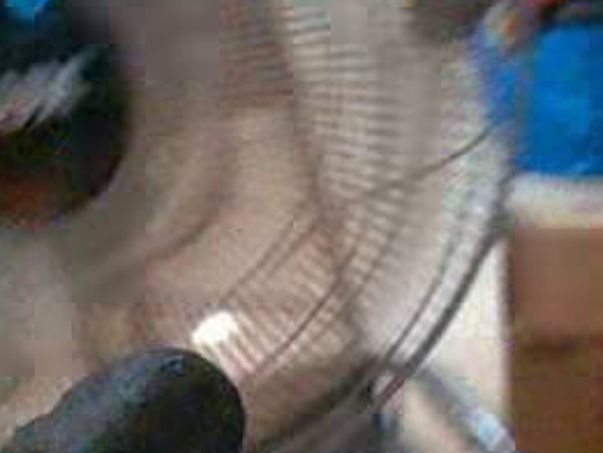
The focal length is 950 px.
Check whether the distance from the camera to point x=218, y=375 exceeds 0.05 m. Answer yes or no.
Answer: Yes
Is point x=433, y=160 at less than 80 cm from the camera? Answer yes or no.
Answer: Yes
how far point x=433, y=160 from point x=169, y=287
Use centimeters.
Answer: Around 13.6 cm
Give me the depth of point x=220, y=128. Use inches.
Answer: Around 16.4 in
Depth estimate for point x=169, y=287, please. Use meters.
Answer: Around 0.436 m
